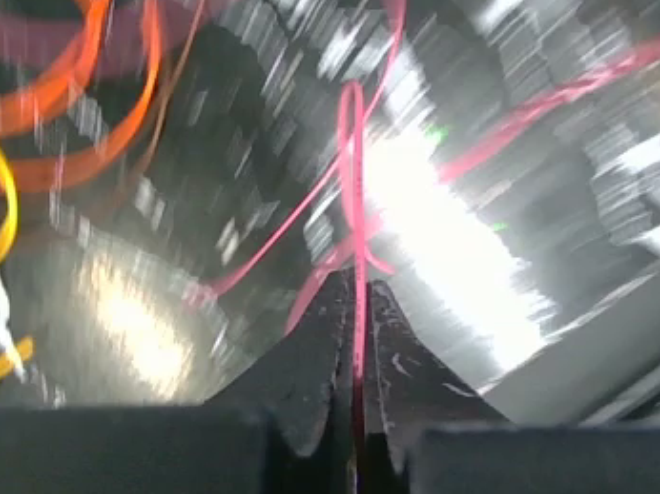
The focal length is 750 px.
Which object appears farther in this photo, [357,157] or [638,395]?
[638,395]

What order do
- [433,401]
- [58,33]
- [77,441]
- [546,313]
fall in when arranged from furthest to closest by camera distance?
1. [546,313]
2. [58,33]
3. [433,401]
4. [77,441]

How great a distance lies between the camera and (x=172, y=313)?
0.245m

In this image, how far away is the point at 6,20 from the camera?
0.750 ft

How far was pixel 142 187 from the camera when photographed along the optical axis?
0.782 feet

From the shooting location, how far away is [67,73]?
0.760 feet

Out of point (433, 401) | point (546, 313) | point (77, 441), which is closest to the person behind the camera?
point (77, 441)

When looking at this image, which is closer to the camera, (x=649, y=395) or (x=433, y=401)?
(x=433, y=401)

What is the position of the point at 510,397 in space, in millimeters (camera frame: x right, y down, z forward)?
(21, 17, 86)

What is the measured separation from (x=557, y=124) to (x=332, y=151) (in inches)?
2.95

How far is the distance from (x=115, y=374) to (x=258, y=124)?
0.093m

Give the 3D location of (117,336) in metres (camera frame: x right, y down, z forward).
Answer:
(-0.068, 0.029, 0.246)

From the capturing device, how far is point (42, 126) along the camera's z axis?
0.768 feet

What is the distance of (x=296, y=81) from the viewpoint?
0.234 metres

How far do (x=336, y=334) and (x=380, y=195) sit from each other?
0.446 ft

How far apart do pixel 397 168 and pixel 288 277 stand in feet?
0.164

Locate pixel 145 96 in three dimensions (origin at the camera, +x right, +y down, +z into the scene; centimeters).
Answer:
(-5.7, -4.7, 23.2)

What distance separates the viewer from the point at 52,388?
0.248m

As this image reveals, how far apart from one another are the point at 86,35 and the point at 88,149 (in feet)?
0.116

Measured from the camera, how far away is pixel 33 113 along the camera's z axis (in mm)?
233

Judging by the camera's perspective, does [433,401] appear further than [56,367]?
No

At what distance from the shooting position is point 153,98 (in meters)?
0.233

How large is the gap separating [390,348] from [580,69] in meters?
0.168
